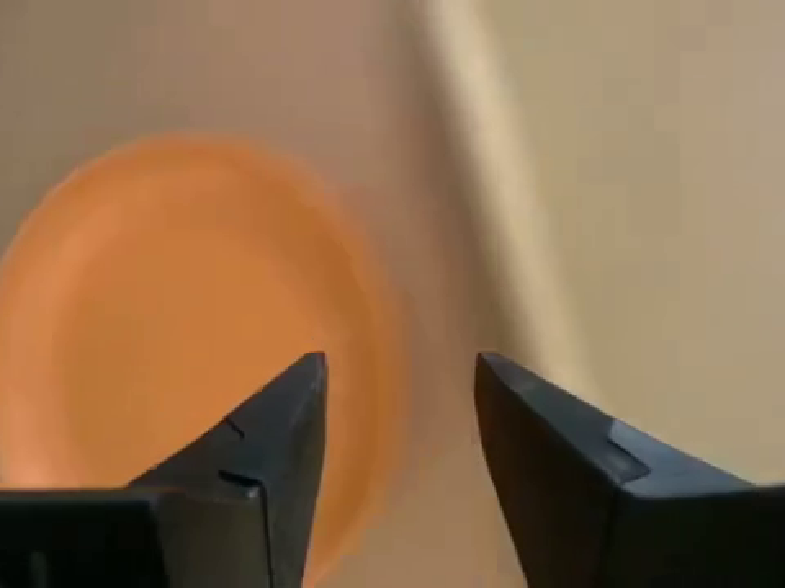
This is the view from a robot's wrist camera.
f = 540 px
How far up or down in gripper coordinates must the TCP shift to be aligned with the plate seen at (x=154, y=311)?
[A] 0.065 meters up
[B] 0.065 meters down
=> [B] 0.065 meters down
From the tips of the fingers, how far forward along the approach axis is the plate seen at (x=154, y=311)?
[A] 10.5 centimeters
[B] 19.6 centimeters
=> [B] 19.6 centimeters
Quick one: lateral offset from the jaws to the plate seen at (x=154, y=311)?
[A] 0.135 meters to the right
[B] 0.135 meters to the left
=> [B] 0.135 meters to the left
